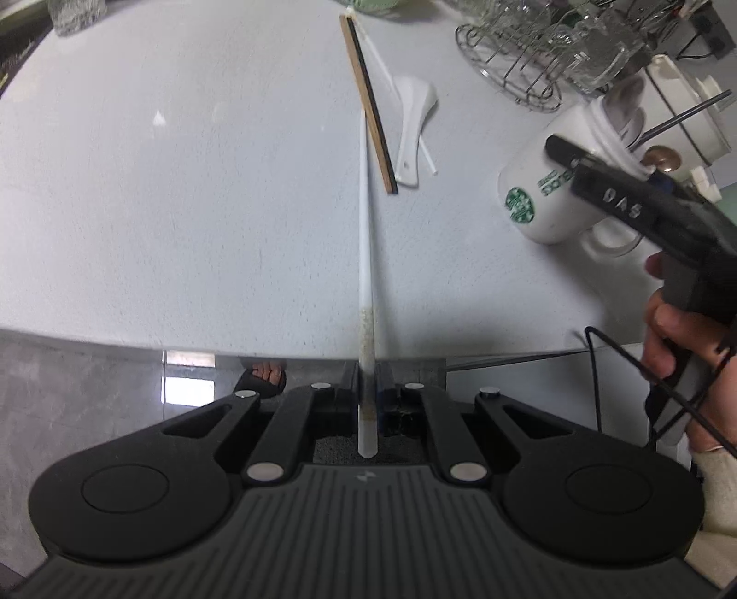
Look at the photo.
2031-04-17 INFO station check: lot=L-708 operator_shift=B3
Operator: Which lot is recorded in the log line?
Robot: L-708
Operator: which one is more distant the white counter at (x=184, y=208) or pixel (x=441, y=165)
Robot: pixel (x=441, y=165)
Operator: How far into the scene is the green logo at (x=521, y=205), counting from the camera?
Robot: about 25.5 cm
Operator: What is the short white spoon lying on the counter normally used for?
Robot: Eating soup
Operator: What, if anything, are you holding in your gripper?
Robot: I'm holding a long, thin white stick between my jaws.
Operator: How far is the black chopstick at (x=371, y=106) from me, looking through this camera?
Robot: about 25.7 cm
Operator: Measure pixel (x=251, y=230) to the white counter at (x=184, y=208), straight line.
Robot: about 5.0 cm
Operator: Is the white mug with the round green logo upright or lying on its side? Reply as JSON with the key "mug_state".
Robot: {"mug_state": "upright"}
